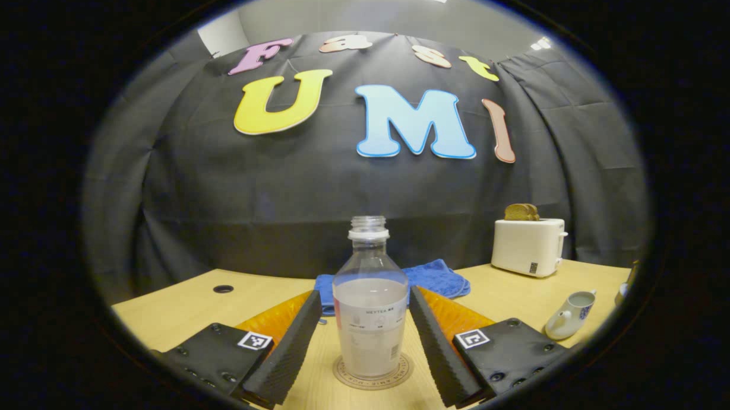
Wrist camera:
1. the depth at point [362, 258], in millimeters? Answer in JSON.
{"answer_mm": 143}
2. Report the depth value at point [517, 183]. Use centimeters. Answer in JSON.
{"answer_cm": 54.2}
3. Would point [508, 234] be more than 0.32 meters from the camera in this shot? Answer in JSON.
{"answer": true}
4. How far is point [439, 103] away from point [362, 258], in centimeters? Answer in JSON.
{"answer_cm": 64.8}
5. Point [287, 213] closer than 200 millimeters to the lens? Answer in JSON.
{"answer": false}
